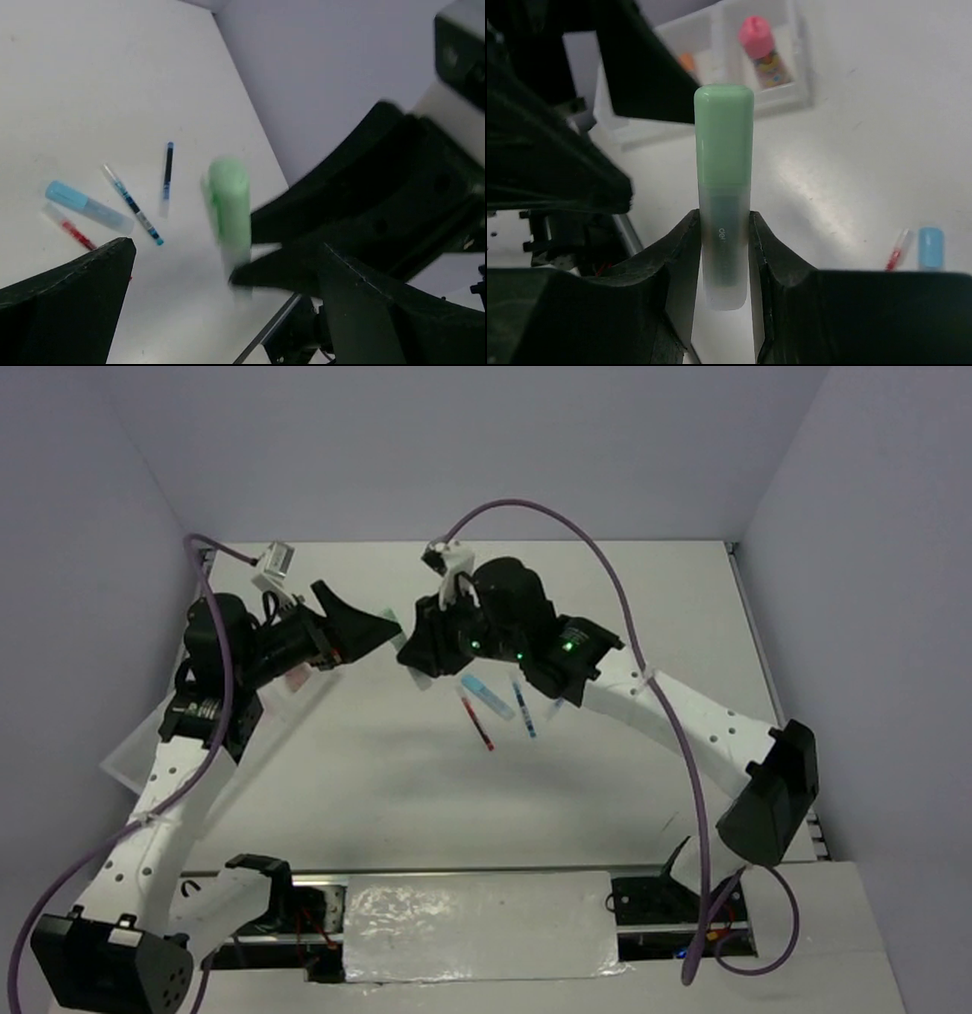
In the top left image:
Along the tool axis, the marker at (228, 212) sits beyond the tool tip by 0.011m.
